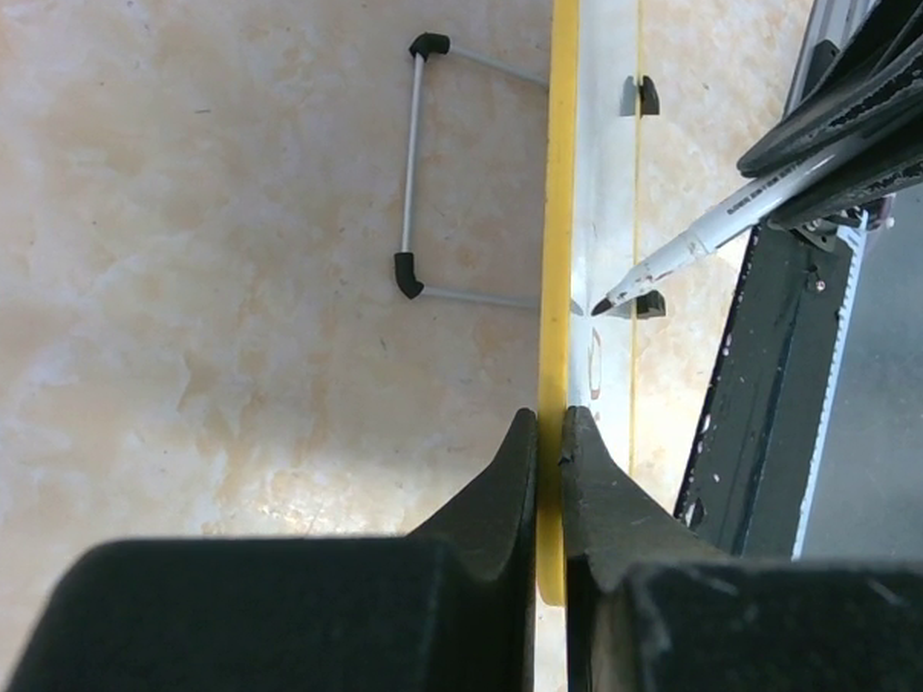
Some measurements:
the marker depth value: 169mm.
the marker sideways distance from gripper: 52mm right.
